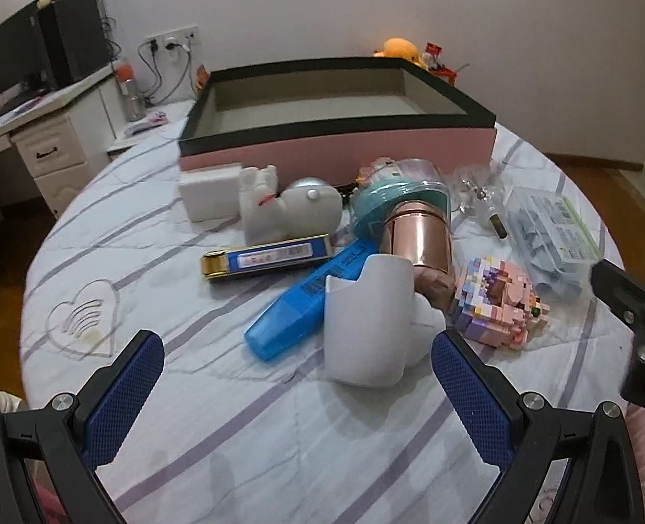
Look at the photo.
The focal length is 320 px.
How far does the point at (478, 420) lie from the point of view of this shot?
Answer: approx. 7.6 centimetres
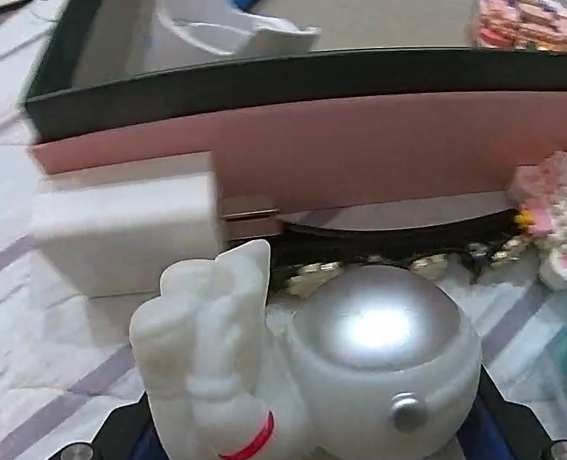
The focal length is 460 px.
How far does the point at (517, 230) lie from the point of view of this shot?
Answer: approx. 12.6 centimetres
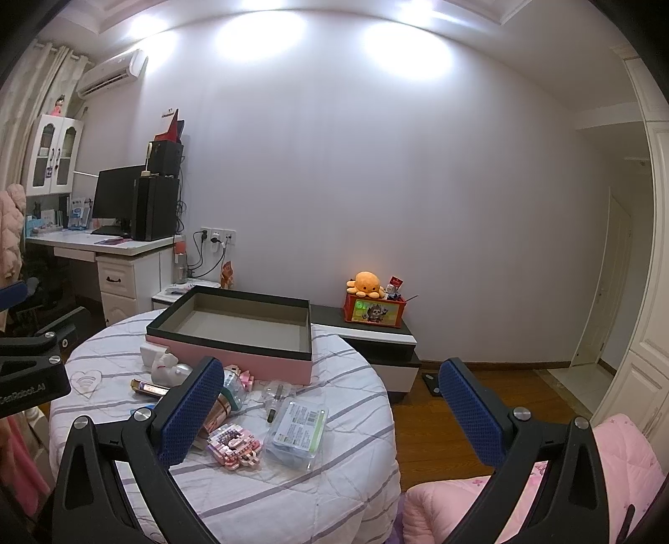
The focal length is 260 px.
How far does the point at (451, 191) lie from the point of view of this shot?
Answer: approx. 141.7 centimetres
